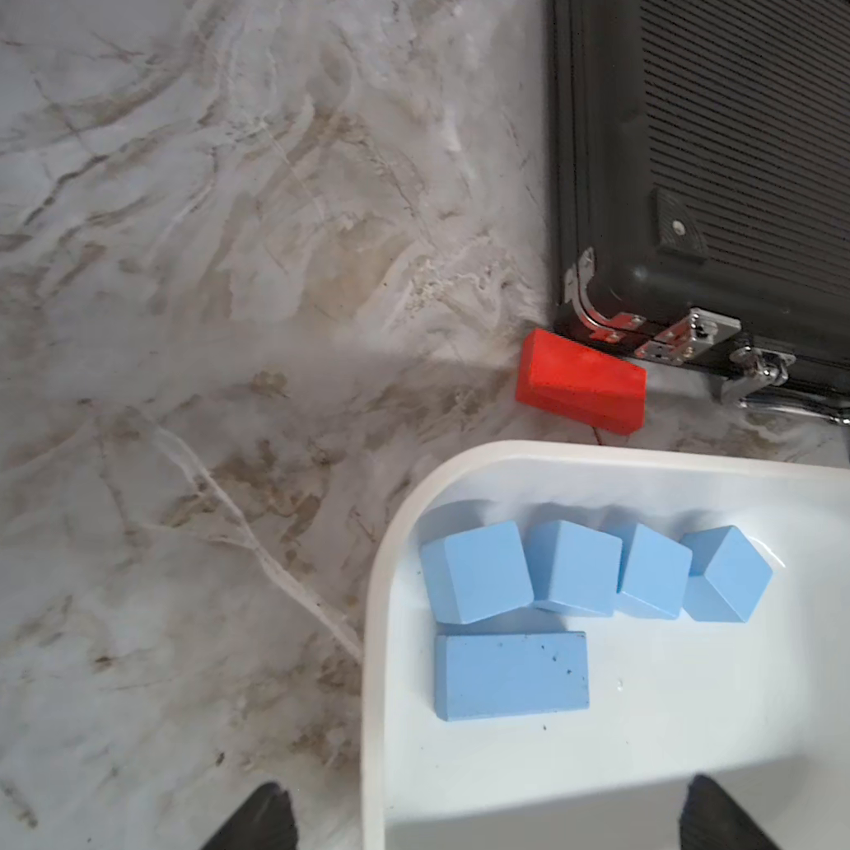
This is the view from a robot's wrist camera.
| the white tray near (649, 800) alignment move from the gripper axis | right: 6.9cm, down: 13.2cm |
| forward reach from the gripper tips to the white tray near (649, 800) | 9.4cm |
